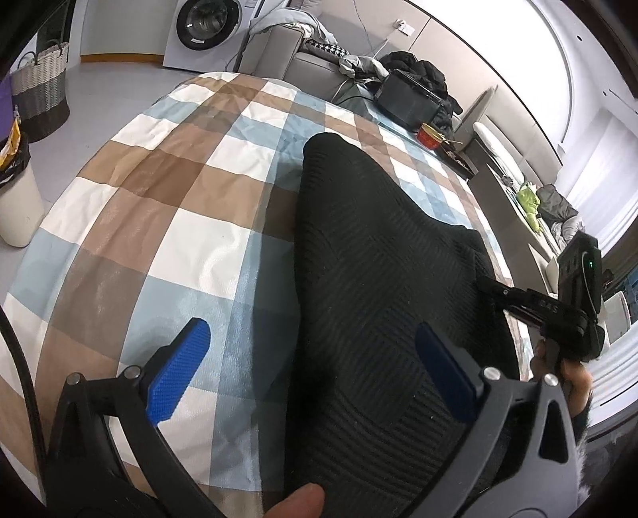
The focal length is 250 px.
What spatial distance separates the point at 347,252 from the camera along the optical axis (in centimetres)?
20.1

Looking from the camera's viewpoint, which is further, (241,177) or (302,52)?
(302,52)

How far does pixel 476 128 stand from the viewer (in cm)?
205.2

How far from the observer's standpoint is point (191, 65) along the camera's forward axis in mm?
1468

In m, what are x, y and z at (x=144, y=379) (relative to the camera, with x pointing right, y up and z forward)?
(-0.060, -0.046, 0.065)

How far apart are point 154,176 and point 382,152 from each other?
1.385 feet

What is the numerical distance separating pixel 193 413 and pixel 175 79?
2.19 meters

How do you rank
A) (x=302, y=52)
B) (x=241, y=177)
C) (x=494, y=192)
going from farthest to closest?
(x=302, y=52) > (x=494, y=192) > (x=241, y=177)

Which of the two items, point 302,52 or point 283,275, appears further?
point 302,52

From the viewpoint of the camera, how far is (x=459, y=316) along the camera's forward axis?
0.777 feet

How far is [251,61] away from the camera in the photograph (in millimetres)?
1501

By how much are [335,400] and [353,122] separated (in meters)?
0.54

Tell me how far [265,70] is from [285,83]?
215mm

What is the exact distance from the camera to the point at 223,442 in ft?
0.39

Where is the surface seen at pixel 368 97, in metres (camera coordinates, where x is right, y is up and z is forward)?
(0.328, 0.893, 1.202)

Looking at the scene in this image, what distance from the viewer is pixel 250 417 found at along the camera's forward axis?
137 mm

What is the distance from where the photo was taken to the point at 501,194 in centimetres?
79.2

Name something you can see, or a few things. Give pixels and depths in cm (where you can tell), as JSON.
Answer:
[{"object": "black knit garment", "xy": [379, 279], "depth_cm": 20.1}, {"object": "red bowl", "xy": [432, 135], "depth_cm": 102.4}, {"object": "grey sofa", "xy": [302, 59], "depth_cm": 134.2}, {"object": "black box", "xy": [406, 99], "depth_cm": 98.6}, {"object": "white bin", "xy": [15, 199]}, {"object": "striped woven basket", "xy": [40, 87]}]
